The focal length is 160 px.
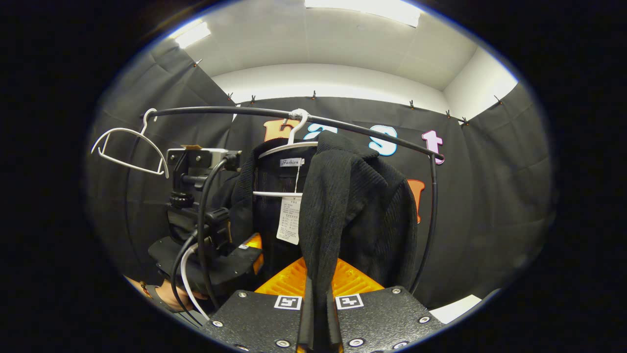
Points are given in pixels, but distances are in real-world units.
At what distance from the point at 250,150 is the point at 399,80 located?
6.024 feet

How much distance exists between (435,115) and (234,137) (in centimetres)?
155.9

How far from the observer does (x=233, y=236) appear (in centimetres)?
26.0

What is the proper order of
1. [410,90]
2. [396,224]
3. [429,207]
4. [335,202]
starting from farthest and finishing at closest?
[410,90] > [429,207] > [396,224] > [335,202]

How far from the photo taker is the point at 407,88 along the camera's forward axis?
4.054 feet

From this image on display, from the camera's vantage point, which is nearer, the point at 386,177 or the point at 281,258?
the point at 386,177

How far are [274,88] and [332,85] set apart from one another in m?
0.59

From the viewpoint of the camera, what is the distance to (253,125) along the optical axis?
1040 millimetres

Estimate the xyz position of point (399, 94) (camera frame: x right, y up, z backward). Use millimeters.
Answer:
(882, 1010, -1223)

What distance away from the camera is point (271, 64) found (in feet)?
4.83

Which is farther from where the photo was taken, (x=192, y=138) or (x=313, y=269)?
(x=192, y=138)

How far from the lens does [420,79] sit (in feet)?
4.06

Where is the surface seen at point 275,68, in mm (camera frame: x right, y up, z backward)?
(-495, 1566, -1423)

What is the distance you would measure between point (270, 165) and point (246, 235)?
16.3 centimetres

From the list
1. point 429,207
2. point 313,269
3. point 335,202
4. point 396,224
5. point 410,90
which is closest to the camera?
point 313,269

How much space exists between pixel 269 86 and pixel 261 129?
0.78 meters

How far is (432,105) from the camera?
116.7cm

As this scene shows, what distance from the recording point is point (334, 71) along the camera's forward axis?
1354 millimetres

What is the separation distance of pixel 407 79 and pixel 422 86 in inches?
8.44

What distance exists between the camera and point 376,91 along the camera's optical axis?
1.26 meters

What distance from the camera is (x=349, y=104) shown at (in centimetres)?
97.8

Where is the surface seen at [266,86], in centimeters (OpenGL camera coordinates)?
(-52.3, 115.3, -135.1)

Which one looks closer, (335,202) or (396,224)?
(335,202)
